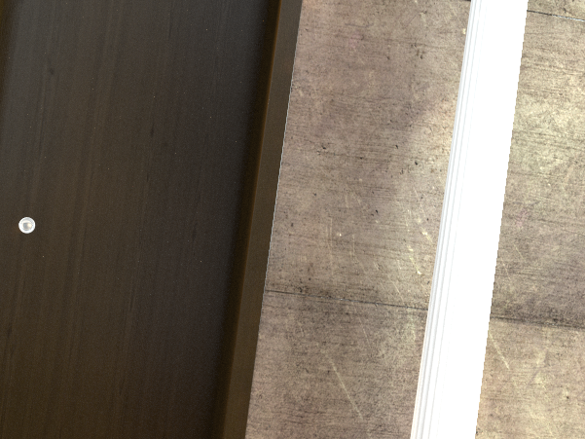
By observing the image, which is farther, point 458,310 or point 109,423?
point 109,423

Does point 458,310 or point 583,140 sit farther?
point 583,140

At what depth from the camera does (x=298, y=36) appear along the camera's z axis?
268cm

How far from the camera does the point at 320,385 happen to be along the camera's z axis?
108 inches

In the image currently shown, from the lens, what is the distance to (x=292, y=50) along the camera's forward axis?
8.77ft

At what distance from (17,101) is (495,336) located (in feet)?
5.67

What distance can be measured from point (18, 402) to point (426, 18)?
5.93 feet

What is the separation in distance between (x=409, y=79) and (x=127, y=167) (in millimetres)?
957

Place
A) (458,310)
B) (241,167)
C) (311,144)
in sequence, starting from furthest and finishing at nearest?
(241,167)
(311,144)
(458,310)

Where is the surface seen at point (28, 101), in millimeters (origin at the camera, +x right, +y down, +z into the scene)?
(-855, -381, 2737)

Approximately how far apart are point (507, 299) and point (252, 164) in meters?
0.94

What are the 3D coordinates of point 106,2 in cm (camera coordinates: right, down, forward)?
(-61, -71, 278)

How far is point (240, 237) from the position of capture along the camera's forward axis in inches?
112

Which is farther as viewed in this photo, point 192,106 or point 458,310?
point 192,106

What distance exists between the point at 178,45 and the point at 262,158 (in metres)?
0.51

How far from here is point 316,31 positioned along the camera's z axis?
2691mm

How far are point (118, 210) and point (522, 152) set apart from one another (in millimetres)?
1335

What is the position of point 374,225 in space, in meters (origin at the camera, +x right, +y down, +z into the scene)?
(0.26, 0.02, 2.76)

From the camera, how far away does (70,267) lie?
2794 mm

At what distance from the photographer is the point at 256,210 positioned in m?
2.67

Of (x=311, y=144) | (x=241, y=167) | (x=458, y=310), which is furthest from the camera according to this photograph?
(x=241, y=167)

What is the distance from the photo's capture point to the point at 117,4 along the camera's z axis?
278 centimetres

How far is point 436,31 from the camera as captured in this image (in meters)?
2.78
